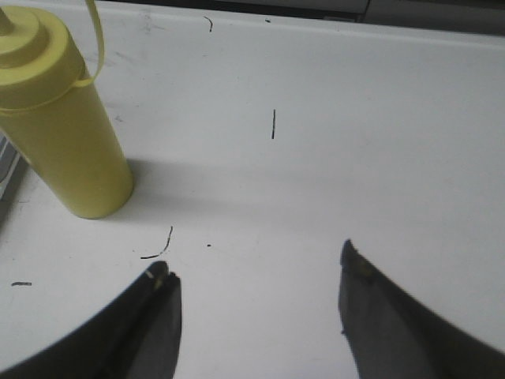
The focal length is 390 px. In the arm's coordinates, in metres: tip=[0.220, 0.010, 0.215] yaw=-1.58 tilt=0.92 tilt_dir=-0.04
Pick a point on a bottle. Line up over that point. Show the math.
Bottle: at (55, 121)
Spot straight below the gripper: (252, 370)
Offset right in the picture ~ -0.113 m
Offset up in the picture ~ 0.116 m
Picture right, in the arm's axes = (cos(yaw), sin(yaw)) = (cos(-1.58), sin(-1.58)) = (-0.009, -1.000)
Picture up, in the arm's axes = (-sin(yaw), cos(yaw)) = (1.000, -0.009)
Move = offset right * picture right + offset up * picture up = -0.113 * (-0.009, -1.000) + 0.116 * (1.000, -0.009) = (0.117, 0.112) m
New position = tip + move = (0.220, 0.010) + (0.117, 0.112) = (0.337, 0.122) m
Length of the move = sqrt(0.117**2 + 0.112**2) = 0.162 m
Lined up before moving (within 0.02 m)? 0.162 >= 0.02, so no
